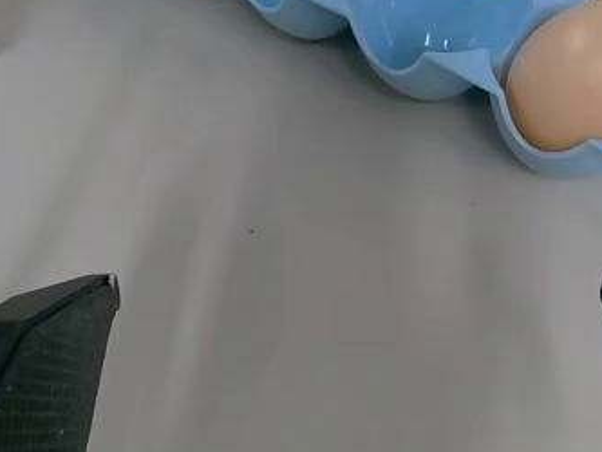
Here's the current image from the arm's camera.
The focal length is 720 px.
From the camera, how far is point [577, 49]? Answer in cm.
Approx. 17.8 cm.
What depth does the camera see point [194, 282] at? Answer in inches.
Approx. 7.1 in.
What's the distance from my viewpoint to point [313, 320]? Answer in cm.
Approx. 17.3 cm.
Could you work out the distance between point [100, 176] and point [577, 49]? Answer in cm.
Approx. 13.4 cm.
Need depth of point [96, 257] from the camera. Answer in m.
Approx. 0.188 m.
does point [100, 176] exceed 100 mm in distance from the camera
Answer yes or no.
Yes.
